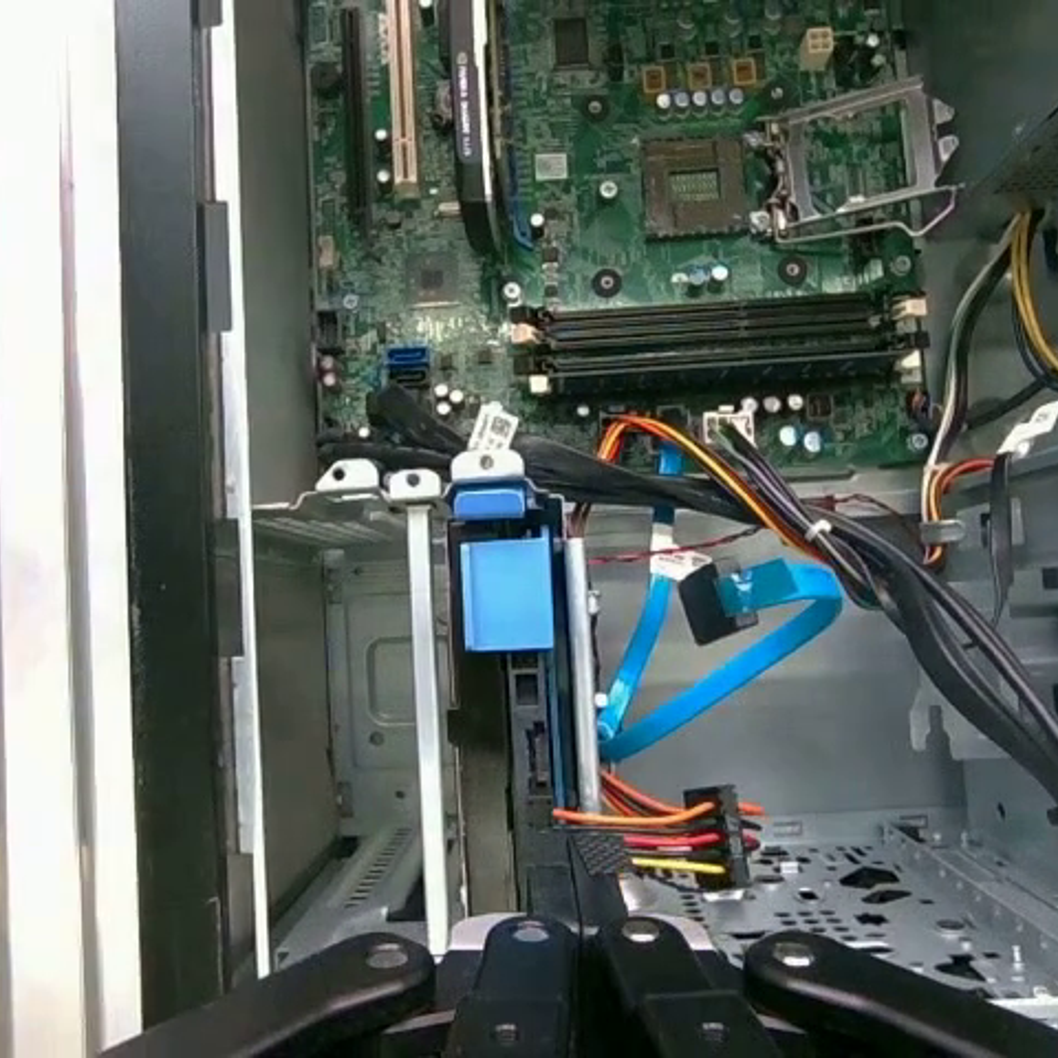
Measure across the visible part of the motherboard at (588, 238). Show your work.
Actual span ≈ 24.2 cm
Edge pixels: (316, 238), (913, 238)
Span in the image = 913 - 316 = 597 px
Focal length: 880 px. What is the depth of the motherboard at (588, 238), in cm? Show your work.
Depth = focal length * actual span / span in the image = 880 * 24.2 / 597 = 35.7 cm
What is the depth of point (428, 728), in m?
0.211
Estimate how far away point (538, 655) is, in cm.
21.3
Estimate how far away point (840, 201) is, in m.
0.351
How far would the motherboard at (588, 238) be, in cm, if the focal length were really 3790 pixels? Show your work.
Depth = focal length * actual span / span in the image = 3790 * 24.2 / 597 = 153.6 cm
